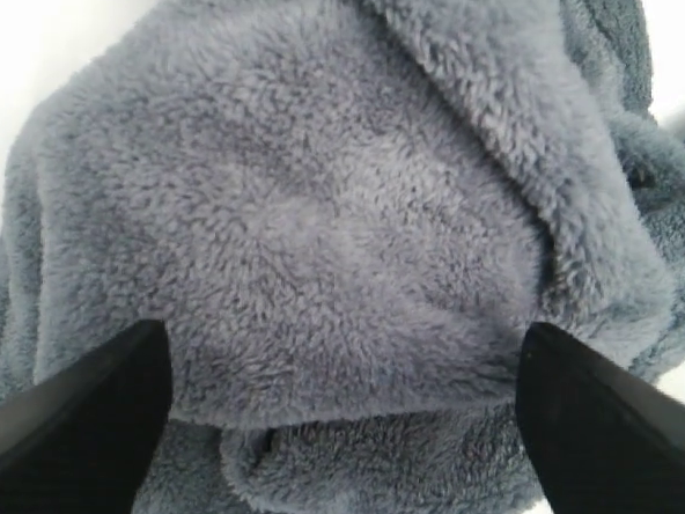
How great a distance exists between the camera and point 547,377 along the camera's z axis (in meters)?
0.107

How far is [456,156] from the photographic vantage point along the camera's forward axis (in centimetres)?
12.1

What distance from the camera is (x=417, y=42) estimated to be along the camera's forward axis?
0.348 feet

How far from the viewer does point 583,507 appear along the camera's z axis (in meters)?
0.096

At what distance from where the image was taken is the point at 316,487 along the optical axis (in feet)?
0.522

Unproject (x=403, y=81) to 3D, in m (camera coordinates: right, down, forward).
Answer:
(0.013, -0.036, 0.116)

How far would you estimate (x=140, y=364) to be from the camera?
10.5 cm

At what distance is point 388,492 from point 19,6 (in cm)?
20.4

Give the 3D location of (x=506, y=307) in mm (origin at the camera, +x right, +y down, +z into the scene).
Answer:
(38, 12, 134)

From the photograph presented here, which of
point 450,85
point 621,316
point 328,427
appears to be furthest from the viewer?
point 328,427

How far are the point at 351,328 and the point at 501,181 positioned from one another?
0.148 ft

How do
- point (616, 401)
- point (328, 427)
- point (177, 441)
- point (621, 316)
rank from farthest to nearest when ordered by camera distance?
1. point (177, 441)
2. point (328, 427)
3. point (621, 316)
4. point (616, 401)

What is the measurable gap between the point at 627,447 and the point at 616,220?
0.051 meters

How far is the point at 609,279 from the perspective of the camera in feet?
0.411

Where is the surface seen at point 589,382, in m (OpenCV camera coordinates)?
(0.039, 0.020, 0.093)

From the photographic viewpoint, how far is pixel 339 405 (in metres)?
0.135

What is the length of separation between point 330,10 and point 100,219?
0.068 m

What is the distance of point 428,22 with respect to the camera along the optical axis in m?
0.103

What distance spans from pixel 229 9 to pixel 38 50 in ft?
0.401

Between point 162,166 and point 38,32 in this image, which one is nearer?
point 162,166

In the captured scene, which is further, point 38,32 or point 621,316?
point 38,32

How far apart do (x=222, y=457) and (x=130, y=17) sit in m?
0.153

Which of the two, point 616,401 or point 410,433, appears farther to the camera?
point 410,433
